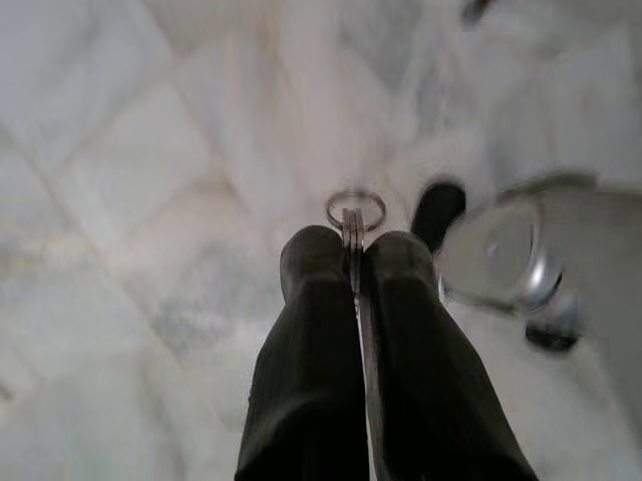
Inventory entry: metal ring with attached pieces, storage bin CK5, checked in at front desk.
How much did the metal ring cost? The photo can't tell me what the ring cost.
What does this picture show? Two dark gripper fingers hold a thin metal item with a ring at its end above a pale marble tiled floor, with a blurry grey and silver object to the right.
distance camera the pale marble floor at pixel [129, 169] 663 millimeters.
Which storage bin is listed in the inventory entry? Bin CK5
